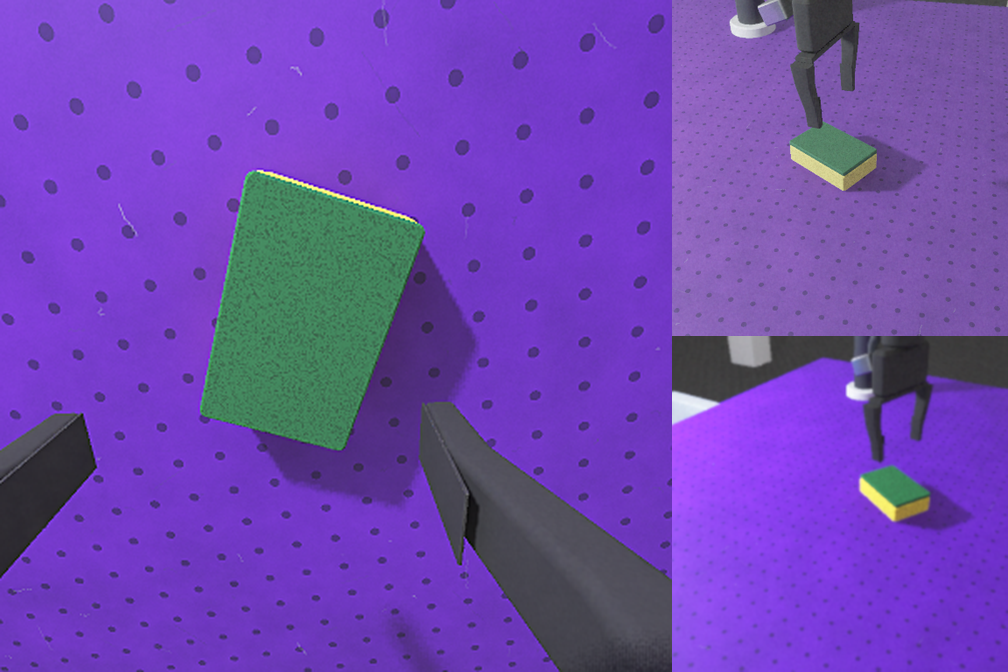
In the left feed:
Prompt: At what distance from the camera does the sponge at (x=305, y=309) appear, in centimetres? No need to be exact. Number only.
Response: 16

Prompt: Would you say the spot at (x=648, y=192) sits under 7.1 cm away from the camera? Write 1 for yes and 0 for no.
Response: 0

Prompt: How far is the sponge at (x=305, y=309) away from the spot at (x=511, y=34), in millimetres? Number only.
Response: 119

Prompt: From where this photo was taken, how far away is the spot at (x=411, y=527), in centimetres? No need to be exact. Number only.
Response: 24

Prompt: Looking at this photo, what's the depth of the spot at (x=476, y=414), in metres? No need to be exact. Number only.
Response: 0.21

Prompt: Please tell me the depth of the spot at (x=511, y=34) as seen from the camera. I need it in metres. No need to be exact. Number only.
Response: 0.16

